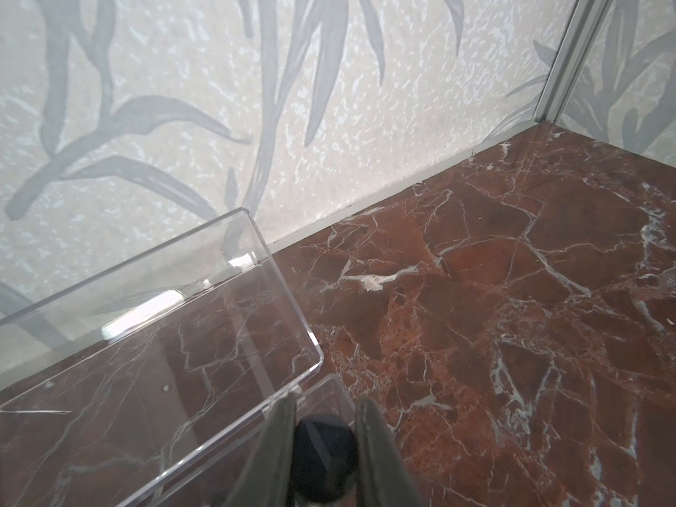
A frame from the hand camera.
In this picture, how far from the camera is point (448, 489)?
0.196 m
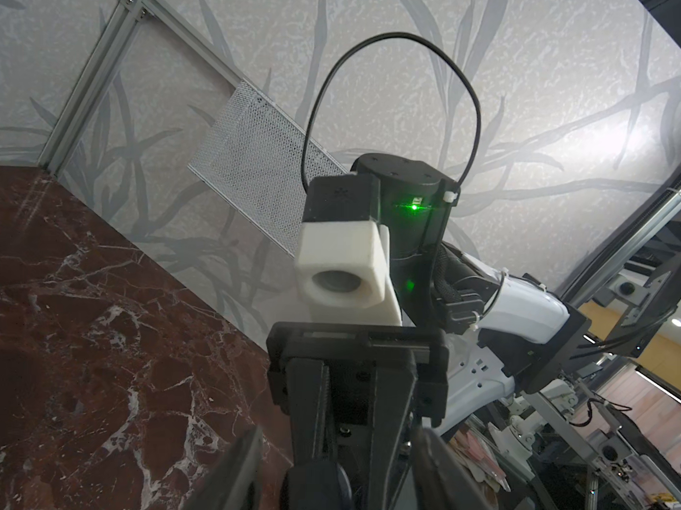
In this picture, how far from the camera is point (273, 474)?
0.485 m
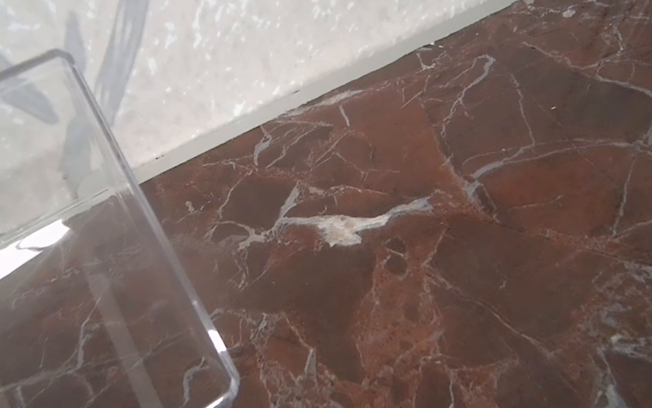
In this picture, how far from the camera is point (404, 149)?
0.311 m
